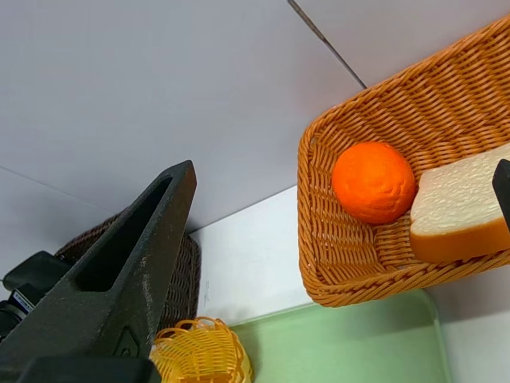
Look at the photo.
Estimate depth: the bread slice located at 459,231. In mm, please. 242 mm
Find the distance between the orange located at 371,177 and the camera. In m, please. 0.339 m
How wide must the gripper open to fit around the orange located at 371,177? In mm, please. 70 mm
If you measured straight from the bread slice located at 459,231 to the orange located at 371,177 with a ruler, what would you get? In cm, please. 11.1 cm
